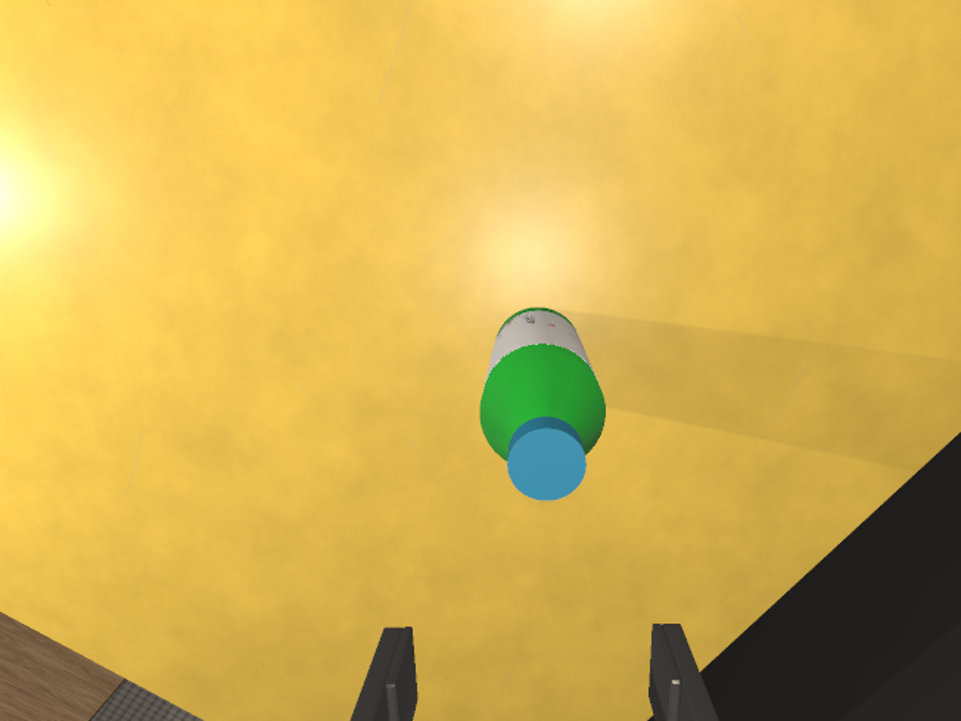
The remaining forward travel before the fingers are even with the bottle at 541,398 is 108 mm.
Looking through the camera, the point at 382,617 is about 467 mm away.
In the wrist camera image, the vertical offset of the bottle at 541,398 from the gripper's pointing line is 39 mm up.
Moving straight along its axis, the tool tip reaches the level of the point at 840,67 after 264 mm.
For the TCP to aim directly at the point at 840,67, the required in-plane correction is 188 mm to the right and 203 mm up.
